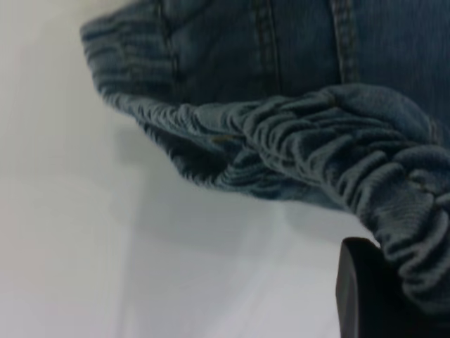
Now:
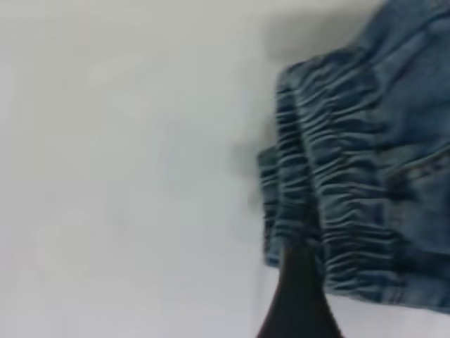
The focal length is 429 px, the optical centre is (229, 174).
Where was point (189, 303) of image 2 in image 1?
[6, 188]
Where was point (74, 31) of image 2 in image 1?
out of view
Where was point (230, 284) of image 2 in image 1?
[60, 161]
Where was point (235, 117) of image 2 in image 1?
out of view
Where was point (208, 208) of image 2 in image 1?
[26, 63]
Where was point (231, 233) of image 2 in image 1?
[59, 97]
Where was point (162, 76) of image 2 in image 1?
out of view
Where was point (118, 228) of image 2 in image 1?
out of view
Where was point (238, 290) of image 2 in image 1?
[70, 169]
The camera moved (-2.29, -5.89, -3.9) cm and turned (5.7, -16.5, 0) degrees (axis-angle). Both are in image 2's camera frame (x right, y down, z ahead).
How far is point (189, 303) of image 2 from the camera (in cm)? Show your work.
In image 1: (6, 188)
Lens distortion: small
Corrected for the turn = (6, 188) rotated by (-5.7, 16.5, 0) degrees = (145, 228)
Disparity in y = 228 - 303 = -75 px
Pixels from centre = 228 - 174 = 54 px
Depth = (focal length * move down - pixels from centre * move ahead) / disparity = (429 * (-5.89) - 54 * (-3.9)) / (-75) = (-2526.81 - (-210.6)) / (-75) = -2316.21 / (-75) = 30.9 cm
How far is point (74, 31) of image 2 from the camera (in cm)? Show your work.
In image 1: out of view, so can't triangulate
Estimated depth: about 29.5 cm
